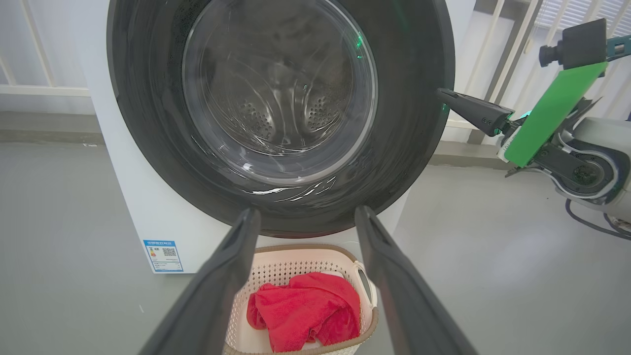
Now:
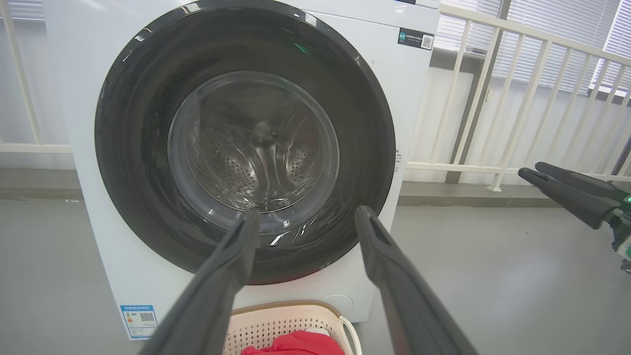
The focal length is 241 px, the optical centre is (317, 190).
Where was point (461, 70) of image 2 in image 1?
[501, 15]
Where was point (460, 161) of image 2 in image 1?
hidden
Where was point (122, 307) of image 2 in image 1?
[145, 242]
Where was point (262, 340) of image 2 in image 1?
[279, 279]
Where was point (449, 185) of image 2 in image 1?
[471, 145]
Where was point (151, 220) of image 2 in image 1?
[170, 154]
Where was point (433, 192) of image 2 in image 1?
[454, 151]
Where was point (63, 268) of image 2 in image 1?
[87, 208]
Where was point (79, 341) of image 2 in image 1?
[107, 273]
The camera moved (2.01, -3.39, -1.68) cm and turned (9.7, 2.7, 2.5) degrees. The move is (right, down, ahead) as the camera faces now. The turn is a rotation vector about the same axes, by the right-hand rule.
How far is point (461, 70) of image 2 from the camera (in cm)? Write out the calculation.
Same point in image 1: (501, 15)
Lens distortion: too large to triangulate
Depth ≈ 150.4 cm
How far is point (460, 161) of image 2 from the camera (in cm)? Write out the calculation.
Same point in image 1: hidden, so can't triangulate
Depth ≈ 178.9 cm
